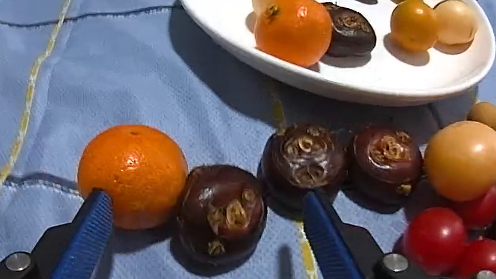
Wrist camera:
Express, in the camera's frame, the shift needed to bring the red tomato located at [435, 243] to the location of the dark fruit located at [223, 210]: left/right, up/down, forward/back. Use millimetres. Use signs: + is right and up and forward. -> (-87, 16, 17)
Would the dark fruit located at [223, 210] turn out too wide for fingers spreading to 60mm? (yes/no) -> no
